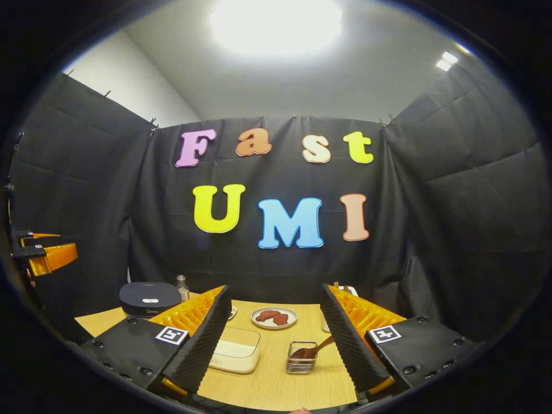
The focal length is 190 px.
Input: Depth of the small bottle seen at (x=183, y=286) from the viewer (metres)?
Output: 0.714 meters
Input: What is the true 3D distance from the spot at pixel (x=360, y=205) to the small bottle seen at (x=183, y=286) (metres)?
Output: 1.081 meters
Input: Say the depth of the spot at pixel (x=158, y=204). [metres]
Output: 1.050 meters
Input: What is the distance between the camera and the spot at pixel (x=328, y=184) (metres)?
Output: 1.070 meters
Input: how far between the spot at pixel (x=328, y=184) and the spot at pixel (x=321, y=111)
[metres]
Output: 2.238 meters
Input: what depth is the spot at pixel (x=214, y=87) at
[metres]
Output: 2.177 meters
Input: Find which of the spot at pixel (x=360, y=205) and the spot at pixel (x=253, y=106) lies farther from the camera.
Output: the spot at pixel (x=253, y=106)
